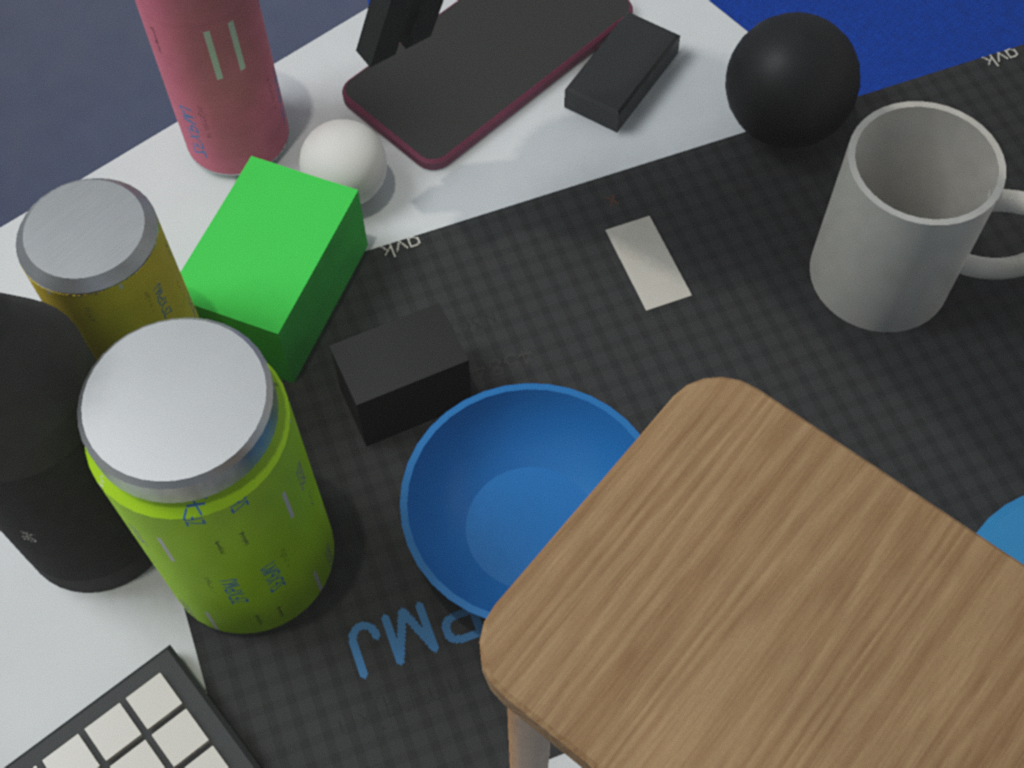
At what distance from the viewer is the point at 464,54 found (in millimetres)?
696

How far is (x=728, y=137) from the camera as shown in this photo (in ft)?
2.223

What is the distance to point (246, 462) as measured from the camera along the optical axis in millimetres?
434

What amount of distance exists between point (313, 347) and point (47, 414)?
18.5 centimetres

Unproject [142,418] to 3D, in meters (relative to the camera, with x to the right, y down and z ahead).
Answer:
(-0.123, 0.011, 0.435)

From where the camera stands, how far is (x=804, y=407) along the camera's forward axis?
23.67 inches

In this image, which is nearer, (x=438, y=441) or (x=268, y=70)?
(x=438, y=441)

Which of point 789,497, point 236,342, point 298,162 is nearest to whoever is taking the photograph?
point 789,497

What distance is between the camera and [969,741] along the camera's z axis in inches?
9.54

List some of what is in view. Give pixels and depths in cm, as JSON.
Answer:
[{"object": "ball", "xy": [345, 156], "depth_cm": 62.4}, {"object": "bowl", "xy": [503, 484], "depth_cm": 57.9}]

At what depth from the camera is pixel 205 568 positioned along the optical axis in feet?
1.574

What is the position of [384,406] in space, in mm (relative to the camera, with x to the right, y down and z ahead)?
(-55, 10, 570)

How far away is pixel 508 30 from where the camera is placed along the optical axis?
704 mm

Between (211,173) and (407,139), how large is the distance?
102mm

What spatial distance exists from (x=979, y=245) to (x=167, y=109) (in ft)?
2.212

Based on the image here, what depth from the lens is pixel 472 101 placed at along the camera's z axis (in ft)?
2.233

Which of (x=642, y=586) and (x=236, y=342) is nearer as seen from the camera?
(x=642, y=586)

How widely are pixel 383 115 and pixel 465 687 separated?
300 mm
